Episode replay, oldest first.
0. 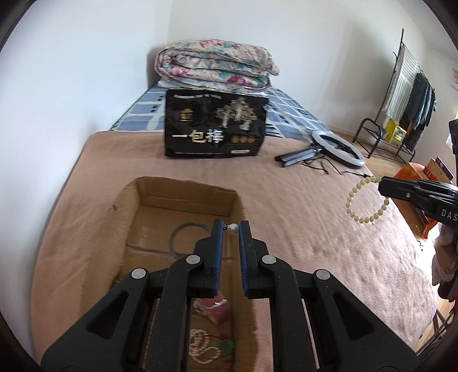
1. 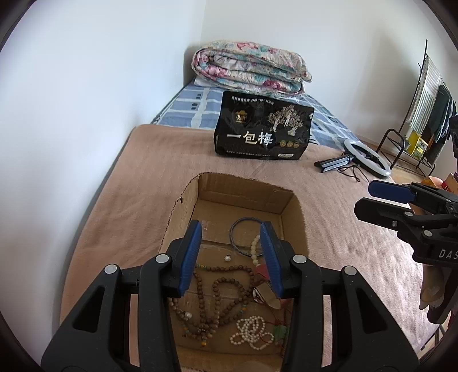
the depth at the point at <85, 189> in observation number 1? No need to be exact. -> 252 millimeters or so.
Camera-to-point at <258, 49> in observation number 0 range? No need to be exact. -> That's 822 millimeters.
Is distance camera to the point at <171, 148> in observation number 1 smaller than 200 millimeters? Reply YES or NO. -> NO
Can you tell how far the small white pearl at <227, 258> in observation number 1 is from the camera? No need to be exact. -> Somewhere near 235 millimeters.
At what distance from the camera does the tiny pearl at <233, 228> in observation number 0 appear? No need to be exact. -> Somewhere near 121 millimeters.
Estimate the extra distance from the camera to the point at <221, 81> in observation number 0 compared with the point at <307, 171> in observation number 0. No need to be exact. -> By about 476 millimeters.
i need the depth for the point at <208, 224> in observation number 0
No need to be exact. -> Around 273 millimeters.
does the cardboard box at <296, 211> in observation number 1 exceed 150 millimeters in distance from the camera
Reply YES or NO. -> YES
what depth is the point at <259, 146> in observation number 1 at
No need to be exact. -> Looks like 407 millimeters.
